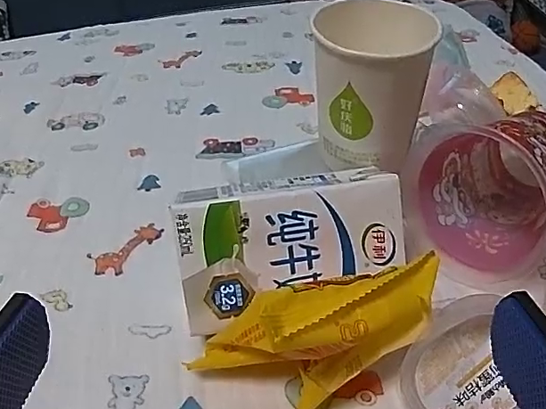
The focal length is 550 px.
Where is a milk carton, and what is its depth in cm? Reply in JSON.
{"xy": [248, 239], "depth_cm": 24.3}
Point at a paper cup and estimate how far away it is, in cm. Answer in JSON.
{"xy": [378, 110], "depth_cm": 26.3}
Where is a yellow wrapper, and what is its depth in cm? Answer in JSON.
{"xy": [338, 327], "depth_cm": 19.0}
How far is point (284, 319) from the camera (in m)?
0.181
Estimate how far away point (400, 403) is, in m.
0.223
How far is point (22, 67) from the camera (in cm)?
57.5
